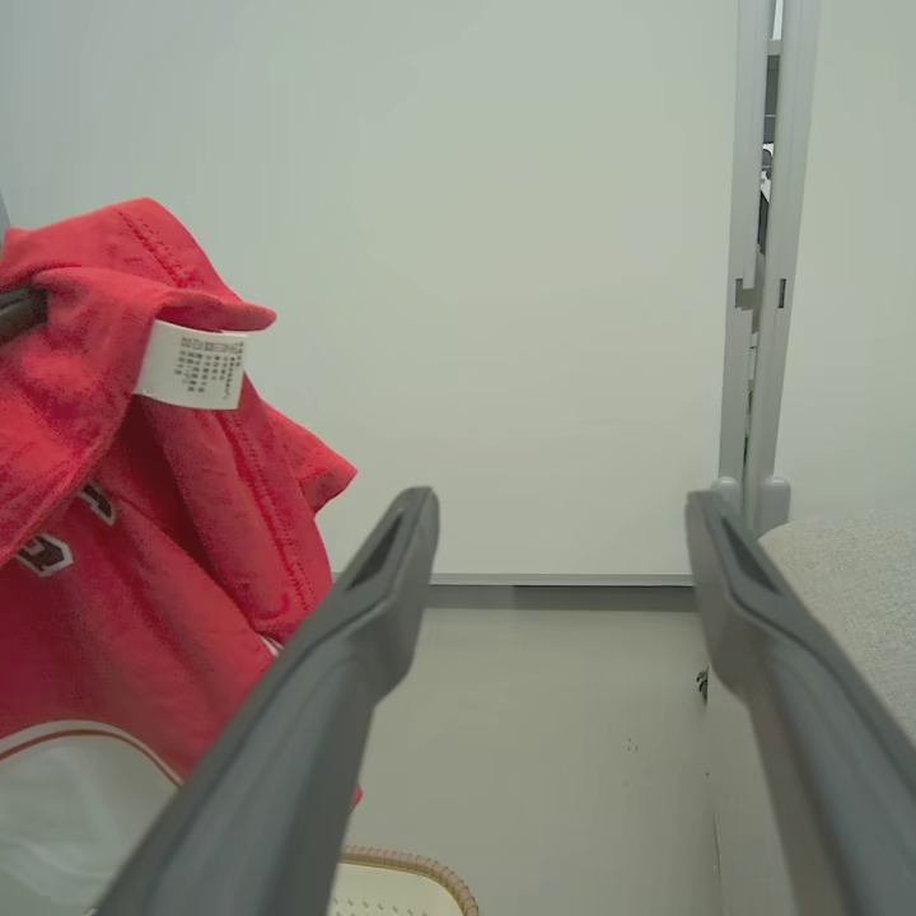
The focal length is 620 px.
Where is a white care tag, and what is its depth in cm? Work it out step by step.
Location: (195, 364)
Opposite edges: (183, 408), (201, 331)
Size in pixels = sqrt((201 - 183)**2 + (408 - 331)**2) = 79 px
True size ~ 2.5 cm
Distance = focal length * true size / size in pixels = 620 * 2.5 / 79 = 19.6 cm
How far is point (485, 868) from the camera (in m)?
0.608
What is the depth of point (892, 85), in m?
0.654
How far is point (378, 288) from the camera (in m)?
0.804
